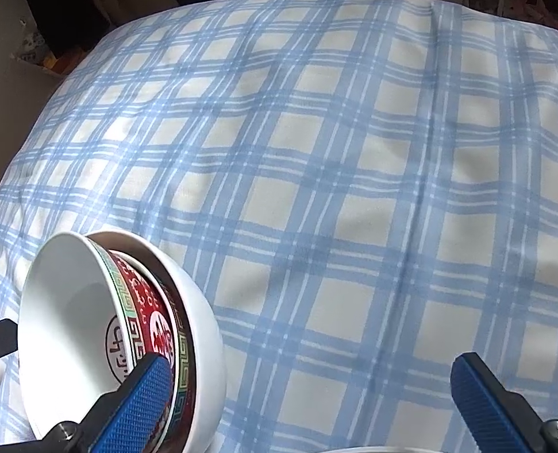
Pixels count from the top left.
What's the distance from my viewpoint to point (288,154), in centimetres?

21.7

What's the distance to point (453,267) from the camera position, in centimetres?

16.1

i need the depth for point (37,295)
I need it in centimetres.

16.0

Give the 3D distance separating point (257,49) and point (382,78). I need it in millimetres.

114

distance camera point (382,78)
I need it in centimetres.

23.1

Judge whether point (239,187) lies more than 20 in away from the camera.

No

